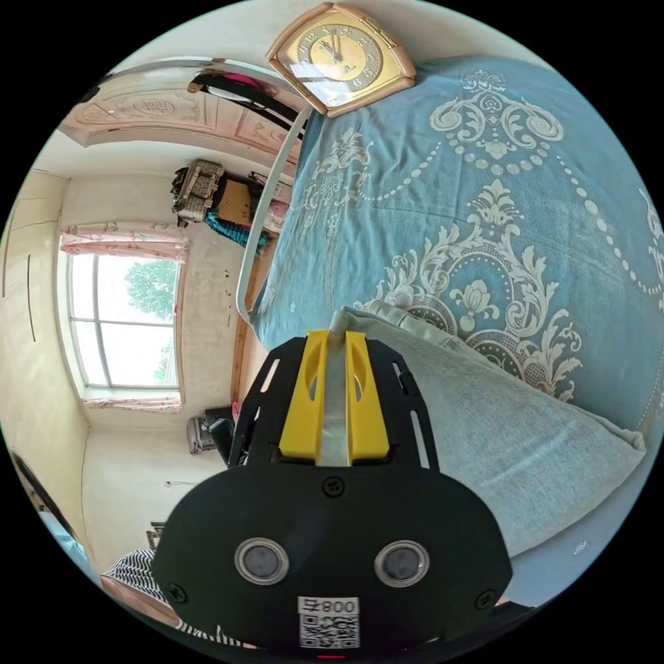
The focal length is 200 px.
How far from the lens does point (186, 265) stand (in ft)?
6.826

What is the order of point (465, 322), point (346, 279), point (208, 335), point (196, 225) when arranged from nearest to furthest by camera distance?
1. point (465, 322)
2. point (346, 279)
3. point (196, 225)
4. point (208, 335)

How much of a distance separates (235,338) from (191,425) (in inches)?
77.61

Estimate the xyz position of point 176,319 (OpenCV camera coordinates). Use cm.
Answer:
(-237.5, -27.9, 233.2)

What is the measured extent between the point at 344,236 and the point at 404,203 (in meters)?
0.145

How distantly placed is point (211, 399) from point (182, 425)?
910mm

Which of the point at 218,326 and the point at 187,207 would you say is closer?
the point at 187,207

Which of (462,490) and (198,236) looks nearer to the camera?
(462,490)

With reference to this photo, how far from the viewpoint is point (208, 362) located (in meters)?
2.881

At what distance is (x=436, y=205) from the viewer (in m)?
0.223

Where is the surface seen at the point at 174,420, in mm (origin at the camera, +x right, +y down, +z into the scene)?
(-3107, 1575, 2810)

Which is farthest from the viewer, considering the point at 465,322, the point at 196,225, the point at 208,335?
the point at 208,335

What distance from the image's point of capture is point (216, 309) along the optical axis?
2619 millimetres

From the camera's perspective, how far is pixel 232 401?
3.434 metres

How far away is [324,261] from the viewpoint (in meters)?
0.423

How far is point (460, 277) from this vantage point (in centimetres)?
20.8

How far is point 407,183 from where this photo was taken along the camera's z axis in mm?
255

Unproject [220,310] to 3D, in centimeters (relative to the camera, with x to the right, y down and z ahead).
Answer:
(-175.6, -42.3, 266.5)

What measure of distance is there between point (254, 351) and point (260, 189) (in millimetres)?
2028

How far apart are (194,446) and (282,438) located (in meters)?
4.096

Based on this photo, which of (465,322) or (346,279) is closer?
(465,322)

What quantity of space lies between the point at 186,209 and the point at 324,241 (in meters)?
1.773

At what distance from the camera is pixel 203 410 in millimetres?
3116
